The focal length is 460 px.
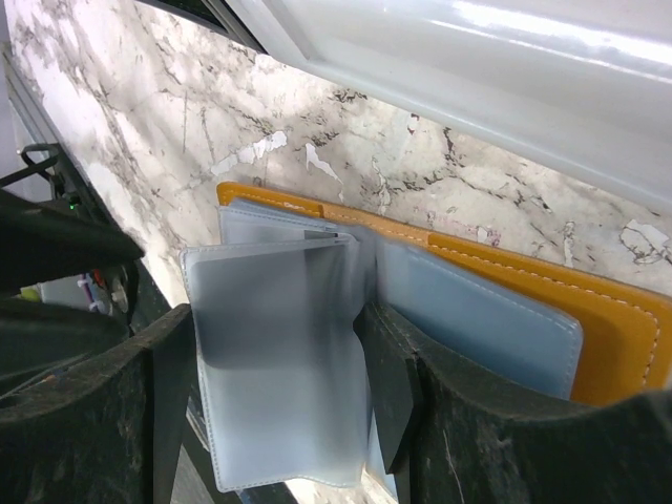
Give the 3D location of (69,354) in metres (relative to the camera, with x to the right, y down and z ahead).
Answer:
(-0.086, 0.033, 0.140)

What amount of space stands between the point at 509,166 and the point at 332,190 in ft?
0.208

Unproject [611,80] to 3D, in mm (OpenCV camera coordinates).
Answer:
(31, -20, 54)

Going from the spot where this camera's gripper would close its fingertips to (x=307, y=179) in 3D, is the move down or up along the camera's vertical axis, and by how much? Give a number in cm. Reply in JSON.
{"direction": "up", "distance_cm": 4.6}

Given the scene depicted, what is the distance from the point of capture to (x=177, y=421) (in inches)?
4.62

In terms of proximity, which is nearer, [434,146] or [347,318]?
[434,146]

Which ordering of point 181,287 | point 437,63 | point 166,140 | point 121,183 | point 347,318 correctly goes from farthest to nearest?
point 121,183 → point 181,287 → point 166,140 → point 347,318 → point 437,63

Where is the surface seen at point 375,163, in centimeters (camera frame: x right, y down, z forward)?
(1.2, -2.7, 14.0)

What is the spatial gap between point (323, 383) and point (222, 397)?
1.32 inches

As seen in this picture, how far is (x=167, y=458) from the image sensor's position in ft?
0.358

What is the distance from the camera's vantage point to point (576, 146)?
0.065 m

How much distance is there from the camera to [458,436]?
2.67 inches

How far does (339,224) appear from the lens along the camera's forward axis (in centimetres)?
15.2

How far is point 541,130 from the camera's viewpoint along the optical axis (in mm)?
68

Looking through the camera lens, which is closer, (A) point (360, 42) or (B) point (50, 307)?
(A) point (360, 42)

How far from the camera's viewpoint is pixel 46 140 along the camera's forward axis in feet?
1.549

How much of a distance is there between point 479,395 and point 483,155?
6.2 centimetres

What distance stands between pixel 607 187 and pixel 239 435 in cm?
13.2

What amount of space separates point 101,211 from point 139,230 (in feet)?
0.288

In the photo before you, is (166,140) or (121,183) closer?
(166,140)

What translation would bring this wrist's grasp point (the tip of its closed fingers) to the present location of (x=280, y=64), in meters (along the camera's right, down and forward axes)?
(-0.002, -0.086, 0.012)

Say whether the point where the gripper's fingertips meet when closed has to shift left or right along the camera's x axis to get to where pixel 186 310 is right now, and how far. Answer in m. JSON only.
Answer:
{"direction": "left", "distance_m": 0.026}

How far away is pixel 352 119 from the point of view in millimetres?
143

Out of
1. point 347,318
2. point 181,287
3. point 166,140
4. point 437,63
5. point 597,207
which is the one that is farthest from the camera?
point 181,287

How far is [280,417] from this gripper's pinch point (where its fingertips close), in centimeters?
3.6

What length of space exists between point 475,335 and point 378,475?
8.8 centimetres

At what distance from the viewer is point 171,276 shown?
29.2cm
